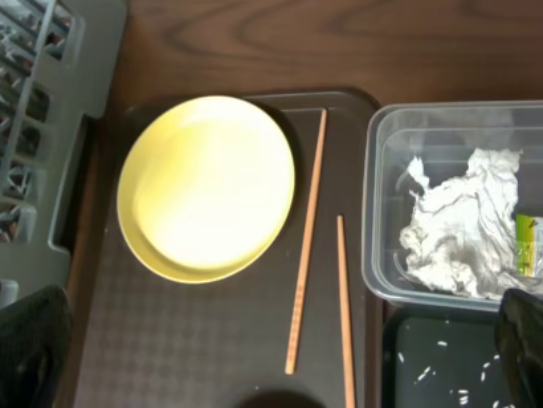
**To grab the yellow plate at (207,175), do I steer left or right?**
left

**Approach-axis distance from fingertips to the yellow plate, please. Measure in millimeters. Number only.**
320

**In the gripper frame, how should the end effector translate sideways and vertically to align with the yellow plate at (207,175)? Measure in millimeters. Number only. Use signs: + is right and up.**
(-74, -116)

